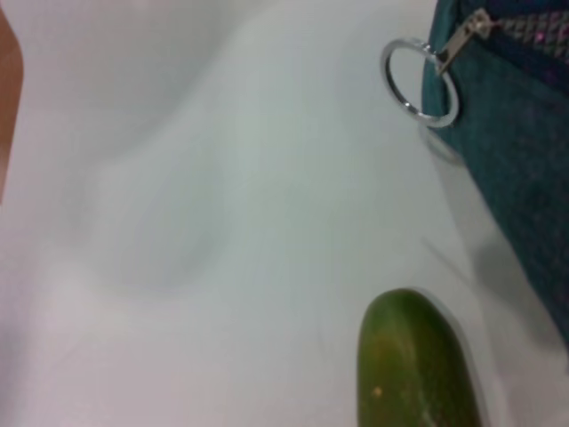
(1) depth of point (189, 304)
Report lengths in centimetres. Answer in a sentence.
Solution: I'd say 21.5 cm.
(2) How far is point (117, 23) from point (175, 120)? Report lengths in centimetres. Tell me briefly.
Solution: 5.6 cm or so.
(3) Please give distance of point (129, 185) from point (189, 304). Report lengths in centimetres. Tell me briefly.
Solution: Best guess: 5.7 cm.
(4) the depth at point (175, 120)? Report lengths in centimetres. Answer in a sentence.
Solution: The camera is 23.4 cm from point (175, 120).
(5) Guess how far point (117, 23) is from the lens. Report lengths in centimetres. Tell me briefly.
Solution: Approximately 24.7 cm.
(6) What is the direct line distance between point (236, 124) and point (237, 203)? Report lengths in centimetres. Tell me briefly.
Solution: roughly 3.5 cm
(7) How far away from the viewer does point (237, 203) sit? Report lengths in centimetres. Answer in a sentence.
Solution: The depth is 22.4 cm.
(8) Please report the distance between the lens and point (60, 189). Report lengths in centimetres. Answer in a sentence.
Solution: That's 22.9 cm.
